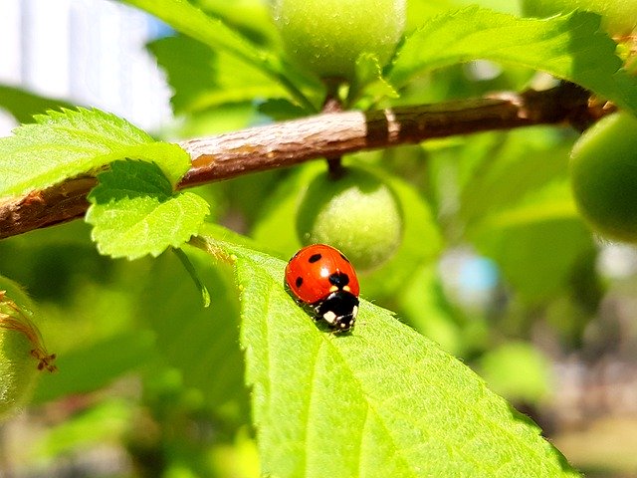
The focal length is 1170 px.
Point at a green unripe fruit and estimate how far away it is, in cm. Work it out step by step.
Location: (351, 217)
Opposite edges: (305, 194), (400, 240)
Apparent size = √((400 − 305)² + (240 − 194)²) = 106 px
Physical size ≈ 1.2 cm
Distance = focal length × physical size / apparent size = 1170 × 1.2 / 106 = 13.2 cm
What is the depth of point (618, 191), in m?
0.12
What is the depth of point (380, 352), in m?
0.11
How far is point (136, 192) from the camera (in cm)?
10.7
